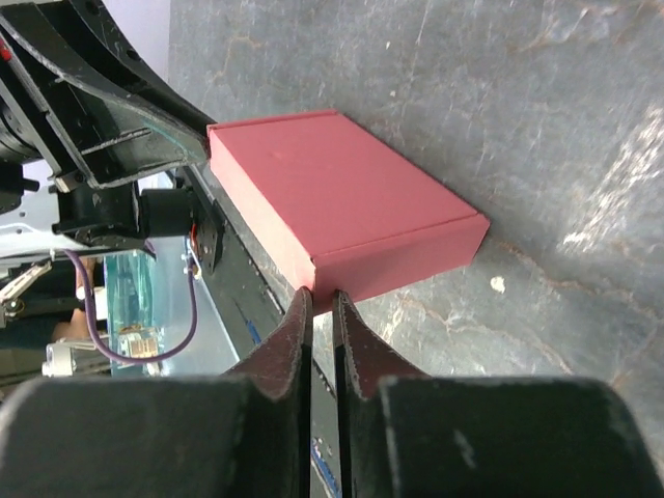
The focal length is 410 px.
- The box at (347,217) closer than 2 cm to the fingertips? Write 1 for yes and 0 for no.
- 0
